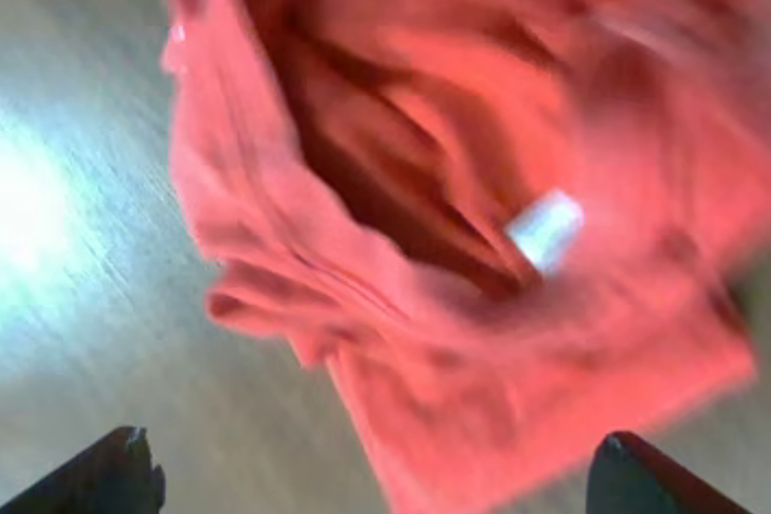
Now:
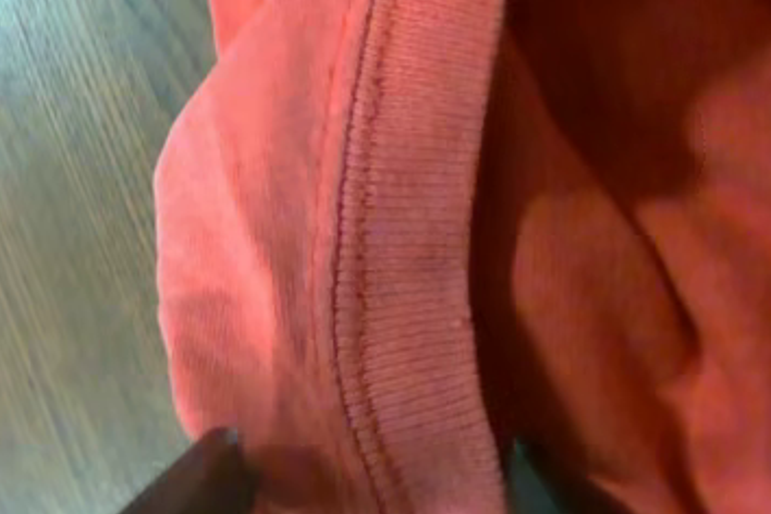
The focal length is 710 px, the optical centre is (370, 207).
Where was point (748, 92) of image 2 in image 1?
[439, 30]
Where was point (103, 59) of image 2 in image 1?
[154, 166]
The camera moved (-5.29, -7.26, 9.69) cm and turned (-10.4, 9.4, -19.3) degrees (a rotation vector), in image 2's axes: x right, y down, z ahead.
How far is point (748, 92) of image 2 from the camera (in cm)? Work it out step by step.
Same point in image 1: (439, 30)
Lens distortion: small
With the camera's turn undone = (439, 30) rotated by (10.4, -9.4, 19.3) degrees = (405, -95)
Disparity in x = 405 - 748 = -343 px
Pixels from centre = 405 - 370 = 35 px
Depth = (focal length · move right - pixels from centre · move ahead) / disparity = (710 · (-5.29) - 35 · 9.69) / (-343) = (-3755.9 - 339.15) / (-343) = -4095.05 / (-343) = 11.9 cm
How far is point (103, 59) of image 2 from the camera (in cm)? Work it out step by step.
Same point in image 1: (154, 166)
Lens distortion: small
With the camera's turn undone = (154, 166) rotated by (10.4, -9.4, 19.3) degrees = (62, -70)
Disparity in y = -70 - 59 = -129 px
Pixels from centre = -70 - 207 = -277 px
Depth = (focal length · move down - pixels from centre · move ahead) / disparity = (710 · (-7.26) - (-277) · 9.69) / (-129) = (-5154.6 - (-2684.13)) / (-129) = -2470.47 / (-129) = 19.2 cm
